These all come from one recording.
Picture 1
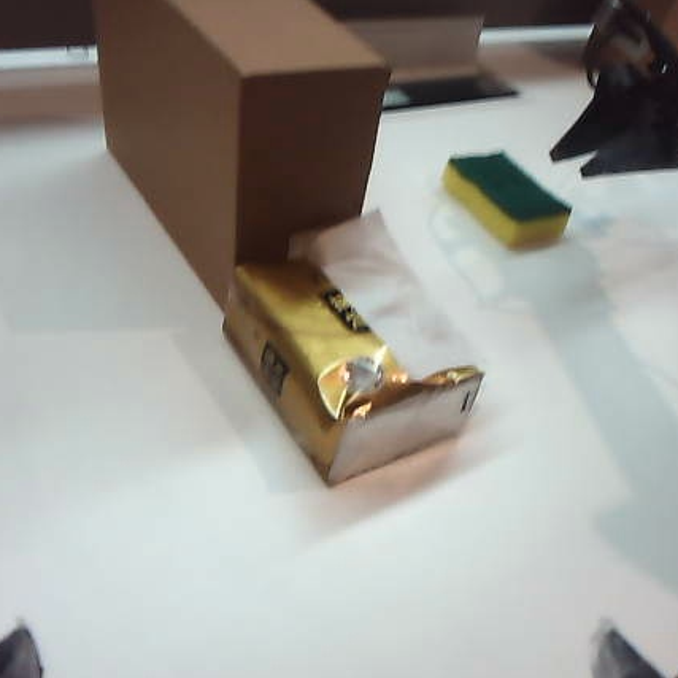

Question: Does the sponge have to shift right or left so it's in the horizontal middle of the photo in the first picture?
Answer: left

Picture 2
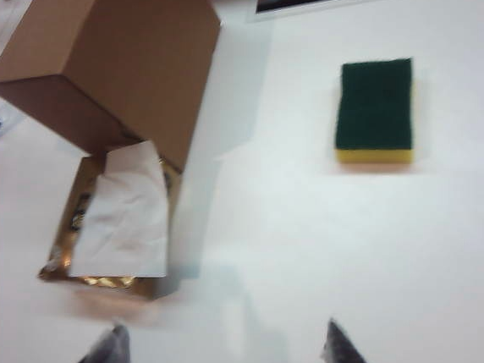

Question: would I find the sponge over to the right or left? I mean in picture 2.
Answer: right

